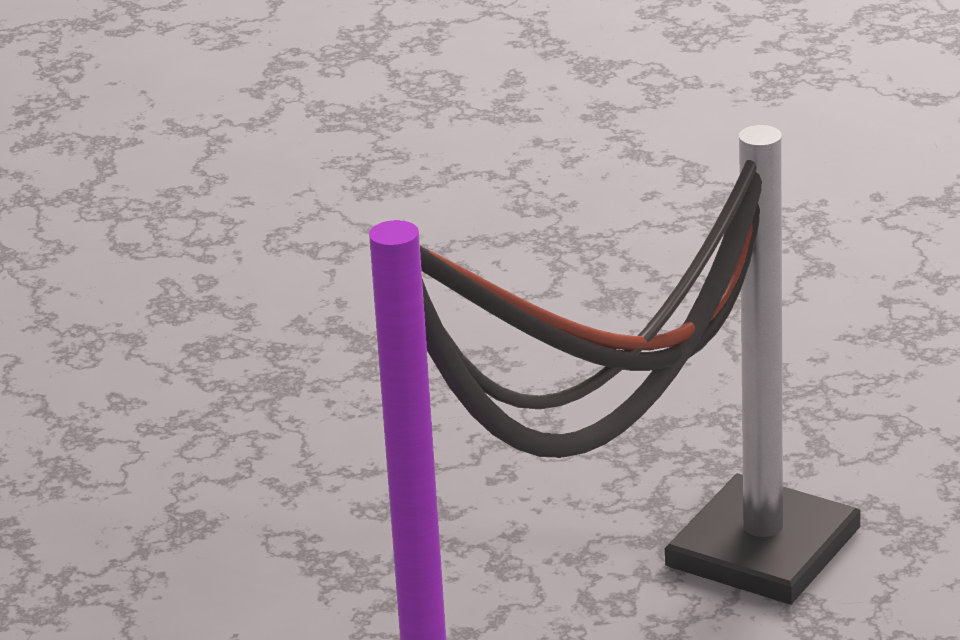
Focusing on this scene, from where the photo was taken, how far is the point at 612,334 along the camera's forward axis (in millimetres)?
1553

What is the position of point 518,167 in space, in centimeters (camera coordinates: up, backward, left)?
(9.7, -214.5, -2.5)

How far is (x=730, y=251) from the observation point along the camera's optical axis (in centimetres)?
164.1

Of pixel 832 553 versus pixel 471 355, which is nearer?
pixel 832 553

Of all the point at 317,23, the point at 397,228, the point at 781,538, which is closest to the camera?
the point at 397,228

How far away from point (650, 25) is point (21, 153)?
0.442 m

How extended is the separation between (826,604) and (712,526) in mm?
78

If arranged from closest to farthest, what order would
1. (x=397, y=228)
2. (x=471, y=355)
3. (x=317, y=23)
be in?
(x=397, y=228), (x=471, y=355), (x=317, y=23)

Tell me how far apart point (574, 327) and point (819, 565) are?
0.960ft

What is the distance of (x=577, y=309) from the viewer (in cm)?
199.1

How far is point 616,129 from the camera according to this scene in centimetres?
218.3

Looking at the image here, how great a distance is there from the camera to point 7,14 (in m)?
2.377

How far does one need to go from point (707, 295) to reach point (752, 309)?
0.058 m

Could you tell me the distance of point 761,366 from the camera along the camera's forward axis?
1.701m

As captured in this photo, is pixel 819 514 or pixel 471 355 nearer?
pixel 819 514

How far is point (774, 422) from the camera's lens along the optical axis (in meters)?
1.720

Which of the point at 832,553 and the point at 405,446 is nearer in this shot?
the point at 405,446

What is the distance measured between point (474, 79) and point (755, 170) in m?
0.634

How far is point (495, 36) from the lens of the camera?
230.8 cm

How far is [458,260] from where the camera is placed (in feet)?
6.717

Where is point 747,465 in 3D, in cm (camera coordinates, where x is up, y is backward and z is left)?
(-7.5, -173.7, -13.8)

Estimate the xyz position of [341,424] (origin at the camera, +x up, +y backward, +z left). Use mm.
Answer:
(-59, -1896, 78)

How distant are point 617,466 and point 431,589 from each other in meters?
0.412
